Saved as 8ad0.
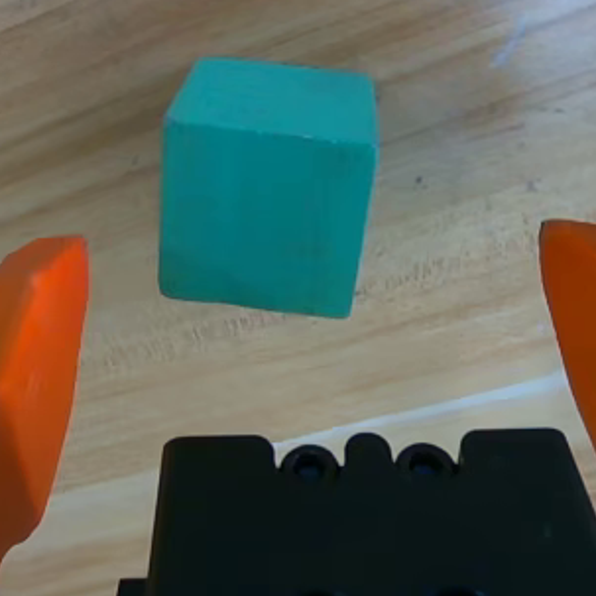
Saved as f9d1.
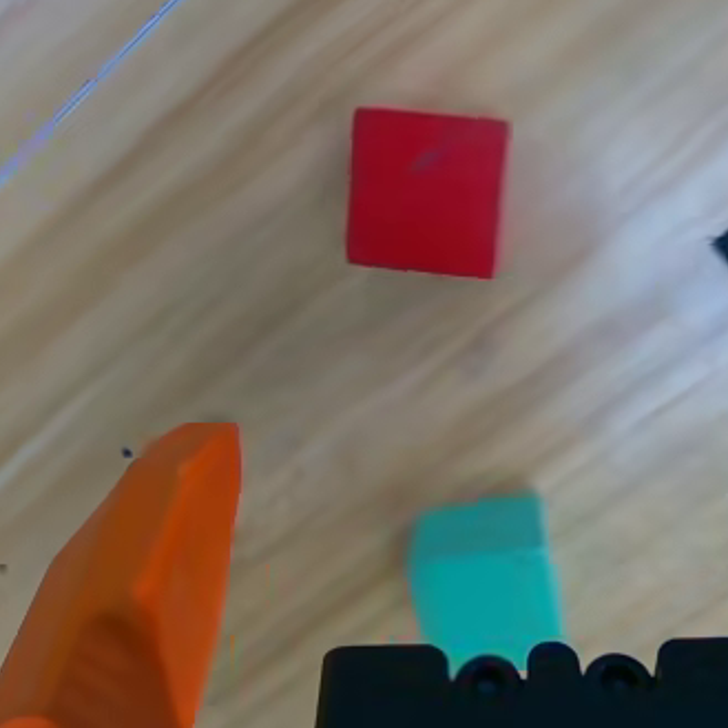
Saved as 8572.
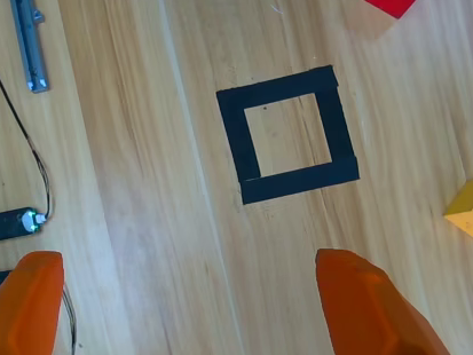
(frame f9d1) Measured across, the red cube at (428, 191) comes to 0.039 meters.
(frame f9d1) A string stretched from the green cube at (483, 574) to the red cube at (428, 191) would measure 0.109 meters.
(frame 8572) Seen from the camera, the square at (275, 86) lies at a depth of 0.389 meters.
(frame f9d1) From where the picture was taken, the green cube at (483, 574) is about 0.251 meters away.
